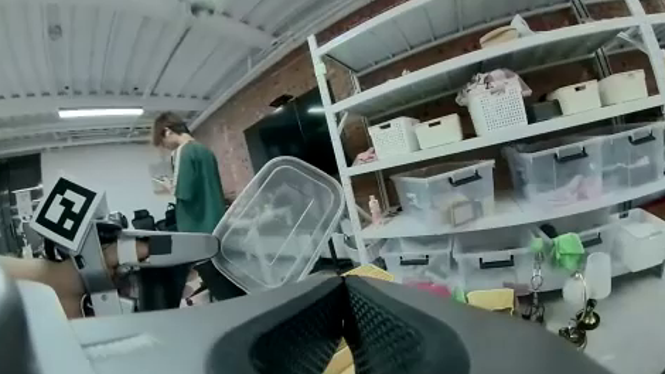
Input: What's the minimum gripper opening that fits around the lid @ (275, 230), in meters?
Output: 0.125 m.
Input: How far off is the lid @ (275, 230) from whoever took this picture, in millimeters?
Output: 254 mm.
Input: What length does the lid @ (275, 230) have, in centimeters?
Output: 17.7 cm.
